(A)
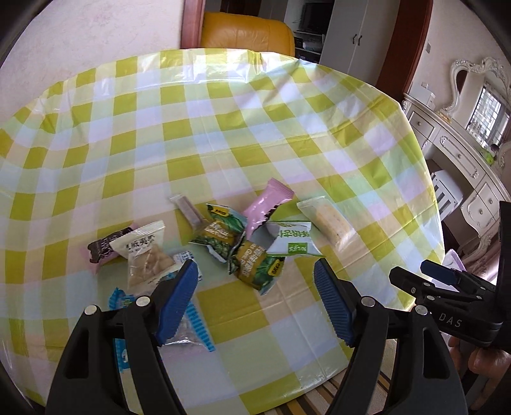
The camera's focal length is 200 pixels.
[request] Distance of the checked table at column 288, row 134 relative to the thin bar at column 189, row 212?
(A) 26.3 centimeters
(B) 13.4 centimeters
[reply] (A) 26.3 centimeters
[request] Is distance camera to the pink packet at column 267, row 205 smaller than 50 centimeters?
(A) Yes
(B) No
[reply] (A) Yes
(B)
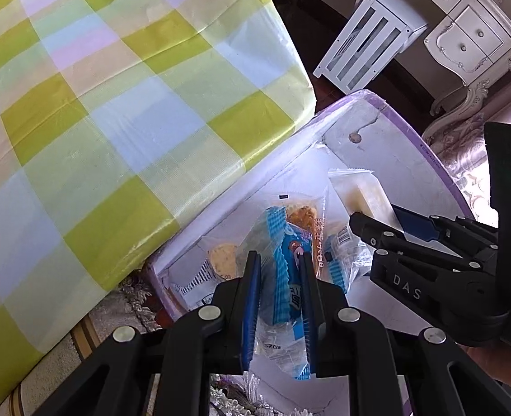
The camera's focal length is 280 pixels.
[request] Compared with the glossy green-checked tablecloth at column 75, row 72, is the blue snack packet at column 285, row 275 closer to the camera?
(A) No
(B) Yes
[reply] (B) Yes
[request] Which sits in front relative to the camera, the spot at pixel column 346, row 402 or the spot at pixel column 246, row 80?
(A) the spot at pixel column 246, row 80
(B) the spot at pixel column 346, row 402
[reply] (A) the spot at pixel column 246, row 80
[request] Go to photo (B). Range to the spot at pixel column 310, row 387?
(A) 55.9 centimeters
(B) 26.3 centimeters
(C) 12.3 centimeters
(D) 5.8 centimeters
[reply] (B) 26.3 centimeters
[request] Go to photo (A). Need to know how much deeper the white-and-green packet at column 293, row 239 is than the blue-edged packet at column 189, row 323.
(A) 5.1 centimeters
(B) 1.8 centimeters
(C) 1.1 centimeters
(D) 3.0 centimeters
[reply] (A) 5.1 centimeters
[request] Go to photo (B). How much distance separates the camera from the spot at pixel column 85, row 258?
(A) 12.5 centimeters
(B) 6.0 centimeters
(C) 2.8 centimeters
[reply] (A) 12.5 centimeters
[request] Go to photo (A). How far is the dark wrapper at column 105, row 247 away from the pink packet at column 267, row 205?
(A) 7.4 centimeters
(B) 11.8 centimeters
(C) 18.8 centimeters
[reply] (C) 18.8 centimeters
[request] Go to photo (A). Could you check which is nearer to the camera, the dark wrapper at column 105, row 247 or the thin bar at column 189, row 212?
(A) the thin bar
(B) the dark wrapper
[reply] (B) the dark wrapper
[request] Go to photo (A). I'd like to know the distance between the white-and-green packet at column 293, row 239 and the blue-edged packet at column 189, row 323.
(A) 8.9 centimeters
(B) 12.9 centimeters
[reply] (B) 12.9 centimeters
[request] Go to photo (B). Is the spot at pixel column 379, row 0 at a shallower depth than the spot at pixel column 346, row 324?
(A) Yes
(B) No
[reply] (B) No
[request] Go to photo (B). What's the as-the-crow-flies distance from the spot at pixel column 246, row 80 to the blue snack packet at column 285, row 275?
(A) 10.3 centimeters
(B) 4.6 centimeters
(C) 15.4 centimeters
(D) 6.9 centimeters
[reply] (C) 15.4 centimeters
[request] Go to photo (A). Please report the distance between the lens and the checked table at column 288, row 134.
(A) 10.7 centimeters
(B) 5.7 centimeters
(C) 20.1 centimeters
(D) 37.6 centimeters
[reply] (D) 37.6 centimeters
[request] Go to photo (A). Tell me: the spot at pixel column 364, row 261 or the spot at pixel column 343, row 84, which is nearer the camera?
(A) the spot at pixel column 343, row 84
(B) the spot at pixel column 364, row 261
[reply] (B) the spot at pixel column 364, row 261
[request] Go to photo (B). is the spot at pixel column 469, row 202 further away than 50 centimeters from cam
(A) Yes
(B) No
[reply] (A) Yes
